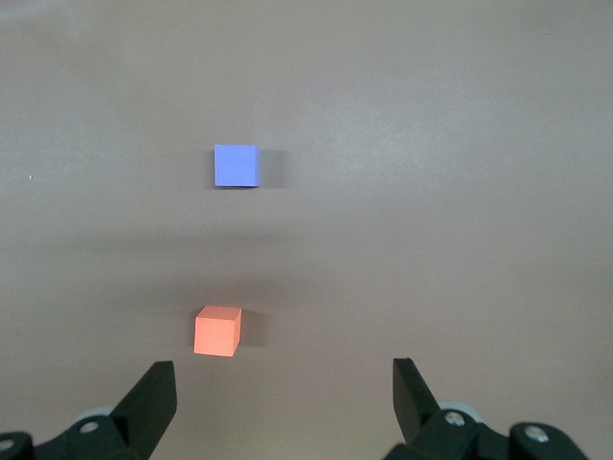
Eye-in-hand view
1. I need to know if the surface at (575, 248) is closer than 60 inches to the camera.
yes
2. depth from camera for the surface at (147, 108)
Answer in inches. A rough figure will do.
23 inches
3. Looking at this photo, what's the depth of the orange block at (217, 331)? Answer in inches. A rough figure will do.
23 inches
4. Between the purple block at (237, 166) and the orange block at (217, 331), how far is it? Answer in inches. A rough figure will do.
10 inches
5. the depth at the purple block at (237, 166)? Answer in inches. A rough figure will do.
21 inches
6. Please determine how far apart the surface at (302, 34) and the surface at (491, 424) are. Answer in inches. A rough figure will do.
29 inches
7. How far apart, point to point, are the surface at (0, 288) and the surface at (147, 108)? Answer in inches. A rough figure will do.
16 inches
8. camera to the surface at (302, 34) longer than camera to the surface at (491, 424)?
no
